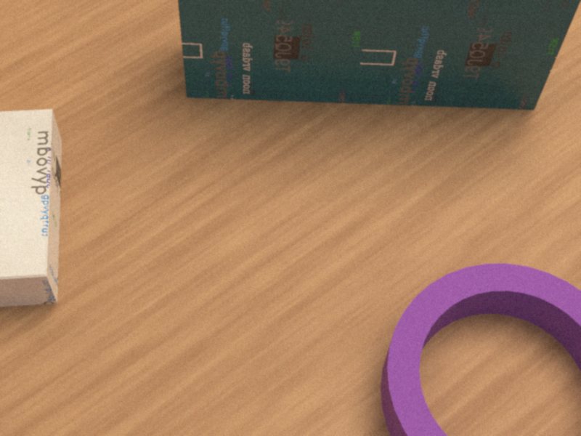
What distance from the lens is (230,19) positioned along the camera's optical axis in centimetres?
44.6

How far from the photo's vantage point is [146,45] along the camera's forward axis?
1.684ft

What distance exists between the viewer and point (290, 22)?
44.7 cm

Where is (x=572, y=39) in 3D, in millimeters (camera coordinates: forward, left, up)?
(525, -147, 93)

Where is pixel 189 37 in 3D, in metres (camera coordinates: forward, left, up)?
(0.457, 0.046, 0.082)

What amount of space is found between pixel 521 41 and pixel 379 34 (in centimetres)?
6.4

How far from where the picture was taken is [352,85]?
486 mm

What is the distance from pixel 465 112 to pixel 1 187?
0.736ft

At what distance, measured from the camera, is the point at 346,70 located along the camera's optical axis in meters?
0.48

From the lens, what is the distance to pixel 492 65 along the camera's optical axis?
471 millimetres

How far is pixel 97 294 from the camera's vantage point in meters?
0.45

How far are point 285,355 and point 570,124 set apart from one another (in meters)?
0.19

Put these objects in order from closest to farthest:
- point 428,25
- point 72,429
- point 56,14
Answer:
point 72,429, point 428,25, point 56,14

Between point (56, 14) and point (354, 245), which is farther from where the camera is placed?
point (56, 14)

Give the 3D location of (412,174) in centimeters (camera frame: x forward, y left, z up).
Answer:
(48.1, -5.8, 2.1)

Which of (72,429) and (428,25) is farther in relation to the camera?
(428,25)

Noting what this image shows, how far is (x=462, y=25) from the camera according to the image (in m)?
0.45

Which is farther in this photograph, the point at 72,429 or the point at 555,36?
the point at 555,36

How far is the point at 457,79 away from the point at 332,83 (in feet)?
0.20

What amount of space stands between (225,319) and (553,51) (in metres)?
0.19

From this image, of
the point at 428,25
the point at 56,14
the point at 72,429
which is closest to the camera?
the point at 72,429

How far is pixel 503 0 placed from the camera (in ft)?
1.42

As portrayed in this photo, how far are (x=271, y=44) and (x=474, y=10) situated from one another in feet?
0.30
